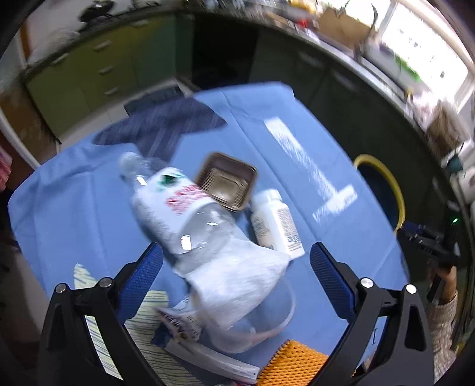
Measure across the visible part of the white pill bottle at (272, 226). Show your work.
True size ≈ 4.9 cm
Opposite edges: (254, 233), (293, 219)
Apparent size = √((293 − 254)² + (233 − 219)²) = 41 px
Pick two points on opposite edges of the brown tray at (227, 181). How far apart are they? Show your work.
True size ≈ 7.0 cm
Opposite edges: (202, 167), (250, 193)
Apparent size = √((250 − 202)² + (193 − 167)²) = 55 px
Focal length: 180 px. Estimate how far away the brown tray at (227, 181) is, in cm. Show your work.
Distance = focal length × true size ÷ apparent size = 180 × 7.0 ÷ 55 = 22.9 cm
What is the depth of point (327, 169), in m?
0.300
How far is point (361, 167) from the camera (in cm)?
43.2
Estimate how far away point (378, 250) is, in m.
0.247
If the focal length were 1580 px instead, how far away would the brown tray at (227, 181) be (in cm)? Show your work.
Distance = focal length × true size ÷ apparent size = 1580 × 7.0 ÷ 55 = 201.1 cm
